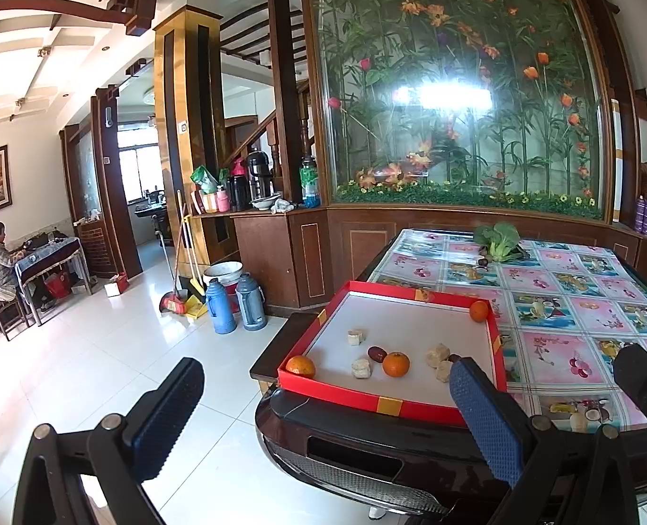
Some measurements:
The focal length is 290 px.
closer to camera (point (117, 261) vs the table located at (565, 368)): table located at (565, 368)
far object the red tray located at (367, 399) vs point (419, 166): point (419, 166)
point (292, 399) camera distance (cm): 31
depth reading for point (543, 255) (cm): 67
